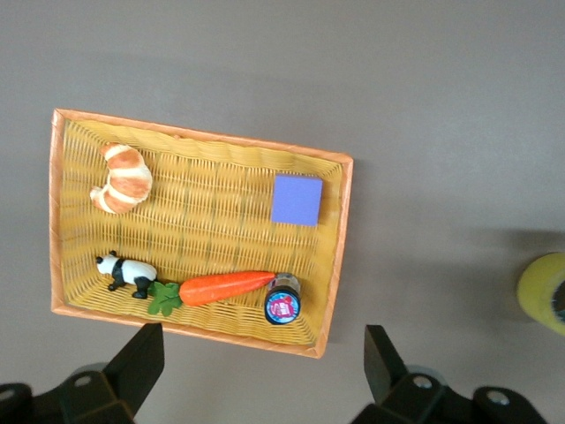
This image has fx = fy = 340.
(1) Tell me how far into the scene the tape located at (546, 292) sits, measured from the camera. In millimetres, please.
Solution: 465mm.
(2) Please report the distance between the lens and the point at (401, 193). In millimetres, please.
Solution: 503mm.
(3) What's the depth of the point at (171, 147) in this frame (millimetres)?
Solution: 475mm.
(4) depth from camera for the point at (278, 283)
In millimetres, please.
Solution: 478mm.
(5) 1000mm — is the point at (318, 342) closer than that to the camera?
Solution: Yes.
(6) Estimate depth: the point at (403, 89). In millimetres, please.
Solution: 479mm.
